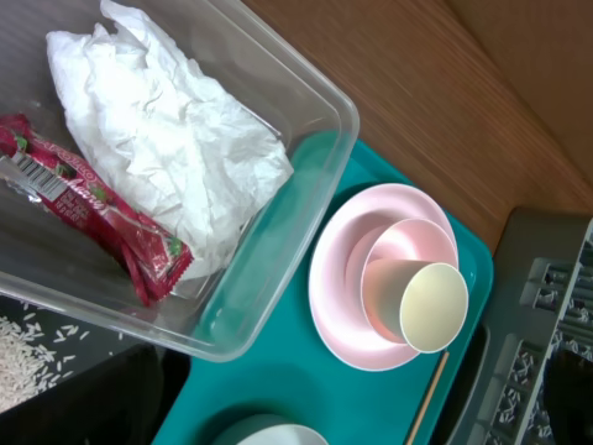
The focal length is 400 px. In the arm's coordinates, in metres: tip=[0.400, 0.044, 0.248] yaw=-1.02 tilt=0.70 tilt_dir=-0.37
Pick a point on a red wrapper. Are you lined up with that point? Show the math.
Red wrapper: at (153, 255)
Going straight down, the gripper lands at: (179, 256)
Error right in the picture ≈ -0.017 m
Error up in the picture ≈ 0.002 m
Picture right, in the arm's axes = (cos(yaw), sin(yaw)) = (cos(-1.02), sin(-1.02)) = (0.523, -0.852)
Picture up, in the arm's axes = (-sin(yaw), cos(yaw)) = (0.852, 0.523)
Move = error right · picture right + error up · picture up = -0.017 · (0.523, -0.852) + 0.002 · (0.852, 0.523) = (-0.007, 0.016) m
Goal = tip + move = (0.400, 0.044) + (-0.007, 0.016) = (0.393, 0.060) m
Length of the move = √((-0.007)² + 0.016²) = 0.017 m
Lined up (within 0.02 m)? 0.017 < 0.02, so yes
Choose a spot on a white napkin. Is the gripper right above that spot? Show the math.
White napkin: at (176, 146)
Going straight down, the gripper lands at: (179, 256)
Error right in the picture ≈ -0.001 m
Error up in the picture ≈ 0.075 m
Picture right, in the arm's axes = (cos(yaw), sin(yaw)) = (cos(-1.02), sin(-1.02)) = (0.523, -0.852)
Picture up, in the arm's axes = (-sin(yaw), cos(yaw)) = (0.852, 0.523)
Move = error right · picture right + error up · picture up = -0.001 · (0.523, -0.852) + 0.075 · (0.852, 0.523) = (0.063, 0.040) m
Goal = tip + move = (0.400, 0.044) + (0.063, 0.040) = (0.463, 0.084) m
Length of the move = √(0.063² + 0.040²) = 0.075 m
Lined up (within 0.02 m)? 0.075 ≥ 0.02, so no
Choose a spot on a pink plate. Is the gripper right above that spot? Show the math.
Pink plate: at (391, 203)
Going straight down, the gripper lands at: (179, 256)
Error right in the picture ≈ 0.205 m
Error up in the picture ≈ 0.037 m
Picture right, in the arm's axes = (cos(yaw), sin(yaw)) = (cos(-1.02), sin(-1.02)) = (0.523, -0.852)
Picture up, in the arm's axes = (-sin(yaw), cos(yaw)) = (0.852, 0.523)
Move = error right · picture right + error up · picture up = 0.205 · (0.523, -0.852) + 0.037 · (0.852, 0.523) = (0.139, -0.155) m
Goal = tip + move = (0.400, 0.044) + (0.139, -0.155) = (0.539, -0.111) m
Length of the move = √(0.139² + (-0.155)²) = 0.208 m
Lined up (within 0.02 m)? 0.208 ≥ 0.02, so no
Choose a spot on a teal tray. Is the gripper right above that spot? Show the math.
Teal tray: at (288, 381)
Going straight down, the gripper lands at: (179, 256)
Error right in the picture ≈ 0.098 m
Error up in the picture ≈ -0.127 m
Picture right, in the arm's axes = (cos(yaw), sin(yaw)) = (cos(-1.02), sin(-1.02)) = (0.523, -0.852)
Picture up, in the arm's axes = (-sin(yaw), cos(yaw)) = (0.852, 0.523)
Move = error right · picture right + error up · picture up = 0.098 · (0.523, -0.852) + (-0.127) · (0.852, 0.523) = (-0.057, -0.150) m
Goal = tip + move = (0.400, 0.044) + (-0.057, -0.150) = (0.343, -0.106) m
Length of the move = √((-0.057)² + (-0.150)²) = 0.160 m
Lined up (within 0.02 m)? 0.160 ≥ 0.02, so no
